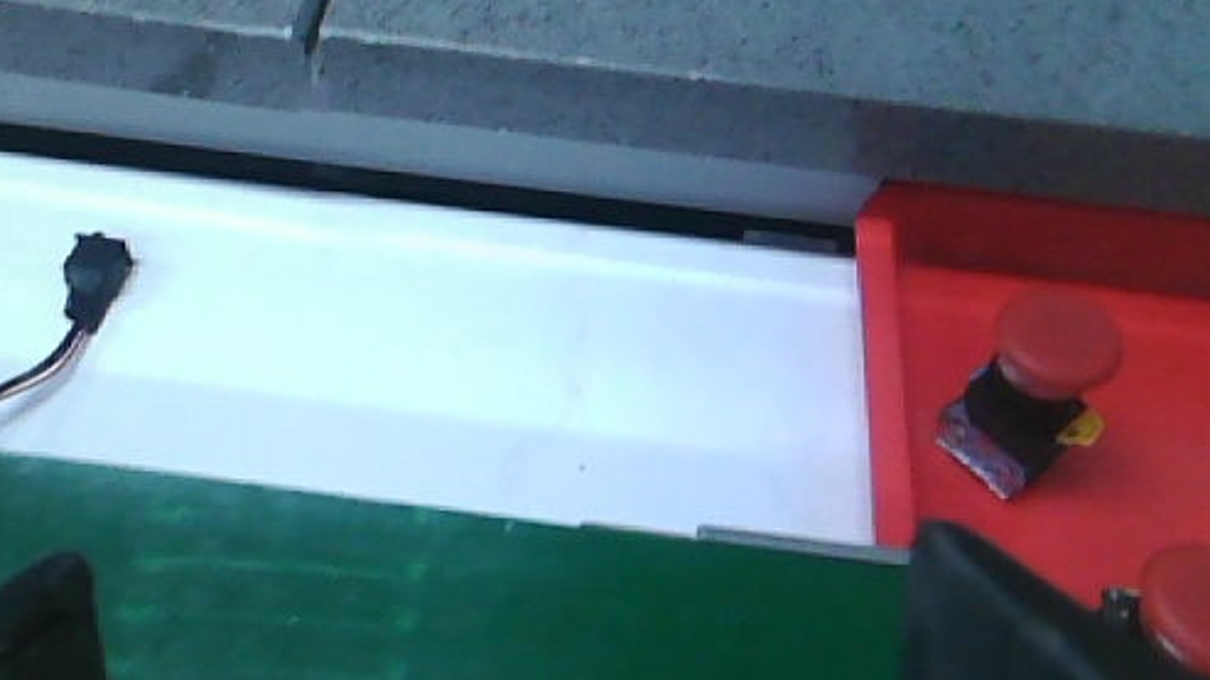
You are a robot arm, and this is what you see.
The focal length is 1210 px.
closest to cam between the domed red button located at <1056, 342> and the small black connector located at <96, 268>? The domed red button
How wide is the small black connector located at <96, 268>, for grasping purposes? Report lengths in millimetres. 23 mm
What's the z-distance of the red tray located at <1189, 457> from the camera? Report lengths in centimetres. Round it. 44 cm
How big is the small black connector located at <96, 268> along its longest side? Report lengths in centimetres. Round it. 4 cm
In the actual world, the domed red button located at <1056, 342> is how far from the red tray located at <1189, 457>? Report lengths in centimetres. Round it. 11 cm
